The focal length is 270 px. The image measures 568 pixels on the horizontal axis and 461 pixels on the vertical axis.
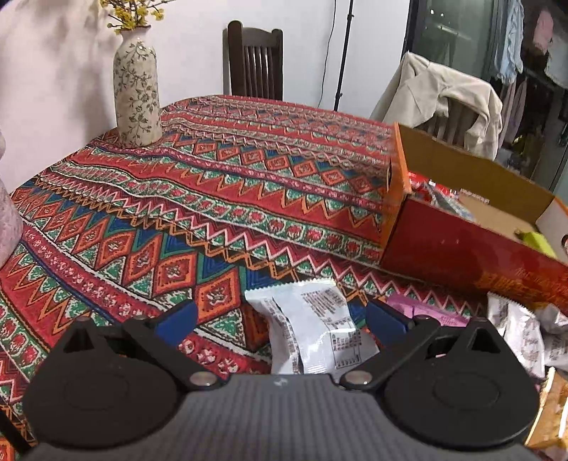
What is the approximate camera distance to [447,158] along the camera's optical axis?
319 millimetres

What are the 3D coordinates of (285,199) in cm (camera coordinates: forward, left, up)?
(26.9, -0.3, 3.8)

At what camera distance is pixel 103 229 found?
0.207 metres

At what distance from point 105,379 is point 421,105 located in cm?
118.4

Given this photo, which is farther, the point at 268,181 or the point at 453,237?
the point at 268,181

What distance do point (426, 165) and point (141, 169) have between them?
1.284ft

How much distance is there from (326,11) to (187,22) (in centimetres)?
116.1

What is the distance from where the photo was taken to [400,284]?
0.194 metres

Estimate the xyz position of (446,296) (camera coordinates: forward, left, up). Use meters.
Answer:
(0.186, -0.137, -0.050)

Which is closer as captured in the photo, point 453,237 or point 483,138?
point 453,237

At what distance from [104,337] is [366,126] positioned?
1.890 feet

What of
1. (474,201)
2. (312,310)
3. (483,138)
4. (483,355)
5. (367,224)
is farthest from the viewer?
(483,138)

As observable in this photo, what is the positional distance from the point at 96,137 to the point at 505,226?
2.275 ft

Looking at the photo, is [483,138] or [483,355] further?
[483,138]

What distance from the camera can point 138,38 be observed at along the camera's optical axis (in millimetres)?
257

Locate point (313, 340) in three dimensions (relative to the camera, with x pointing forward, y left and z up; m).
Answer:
(0.123, -0.016, -0.051)

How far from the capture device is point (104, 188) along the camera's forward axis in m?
0.259

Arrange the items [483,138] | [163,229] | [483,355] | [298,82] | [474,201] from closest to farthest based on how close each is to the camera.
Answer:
[483,355] < [163,229] < [474,201] < [483,138] < [298,82]

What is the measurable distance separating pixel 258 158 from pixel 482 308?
30.6 cm

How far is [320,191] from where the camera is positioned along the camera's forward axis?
287mm

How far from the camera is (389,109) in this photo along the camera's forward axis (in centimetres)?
95.0

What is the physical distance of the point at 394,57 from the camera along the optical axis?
1.346 m

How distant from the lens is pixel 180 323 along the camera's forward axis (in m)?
0.111
